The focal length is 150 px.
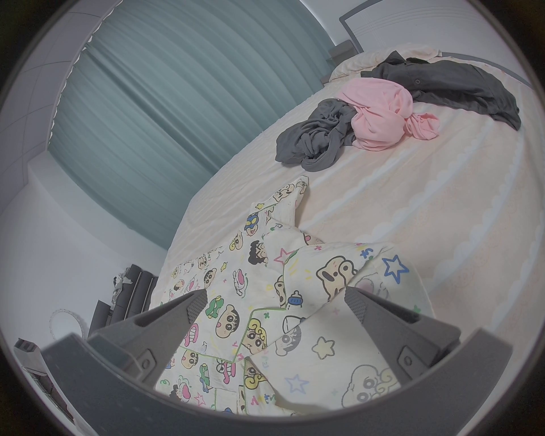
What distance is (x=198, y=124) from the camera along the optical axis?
1.134 metres

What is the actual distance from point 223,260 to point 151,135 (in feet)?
5.306

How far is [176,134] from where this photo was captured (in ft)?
3.738

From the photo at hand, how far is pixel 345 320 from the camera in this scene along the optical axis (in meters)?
0.117

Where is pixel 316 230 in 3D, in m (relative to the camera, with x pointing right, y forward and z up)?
(0.065, 0.209, -0.018)

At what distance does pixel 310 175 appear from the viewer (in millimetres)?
294

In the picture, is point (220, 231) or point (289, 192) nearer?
point (289, 192)

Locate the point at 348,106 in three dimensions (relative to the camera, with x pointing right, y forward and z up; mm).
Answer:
(148, 222, 217)

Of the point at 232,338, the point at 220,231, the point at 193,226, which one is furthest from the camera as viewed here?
the point at 193,226

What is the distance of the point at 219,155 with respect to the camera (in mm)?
1358

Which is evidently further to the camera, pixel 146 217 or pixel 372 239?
pixel 146 217

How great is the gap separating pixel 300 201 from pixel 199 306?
0.215 m

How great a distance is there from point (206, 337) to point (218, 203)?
478 millimetres

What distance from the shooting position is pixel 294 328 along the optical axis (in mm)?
139

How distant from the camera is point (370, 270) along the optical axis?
126 mm

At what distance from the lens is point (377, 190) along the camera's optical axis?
0.572ft

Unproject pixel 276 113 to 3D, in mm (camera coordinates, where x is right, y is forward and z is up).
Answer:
(45, 1198, 977)

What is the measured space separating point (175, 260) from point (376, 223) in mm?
711

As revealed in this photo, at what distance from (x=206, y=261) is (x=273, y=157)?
0.395 meters

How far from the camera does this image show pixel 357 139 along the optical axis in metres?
0.246

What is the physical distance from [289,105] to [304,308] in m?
1.546

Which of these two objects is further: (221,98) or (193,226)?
(221,98)

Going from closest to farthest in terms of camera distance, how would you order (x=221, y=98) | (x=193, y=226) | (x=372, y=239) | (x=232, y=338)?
(x=372, y=239)
(x=232, y=338)
(x=193, y=226)
(x=221, y=98)
